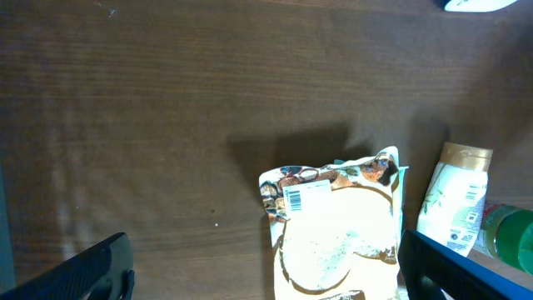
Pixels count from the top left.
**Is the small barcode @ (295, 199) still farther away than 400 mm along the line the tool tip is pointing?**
No.

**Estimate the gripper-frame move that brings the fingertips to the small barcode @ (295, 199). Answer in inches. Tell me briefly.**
Shift 1.1 in right, 3.8 in down and 6.2 in forward.

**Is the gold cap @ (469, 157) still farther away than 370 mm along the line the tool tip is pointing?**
No.

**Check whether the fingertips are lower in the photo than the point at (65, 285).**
No.

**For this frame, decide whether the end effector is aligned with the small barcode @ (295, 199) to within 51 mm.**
No.

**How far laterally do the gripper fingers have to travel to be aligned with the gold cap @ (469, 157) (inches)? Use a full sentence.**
Lining my fingers up with the gold cap @ (469, 157) takes a sideways move of 9.0 in right.

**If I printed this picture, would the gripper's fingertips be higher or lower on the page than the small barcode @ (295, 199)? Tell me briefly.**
In the picture, the gripper's fingertips appear lower than the small barcode @ (295, 199).

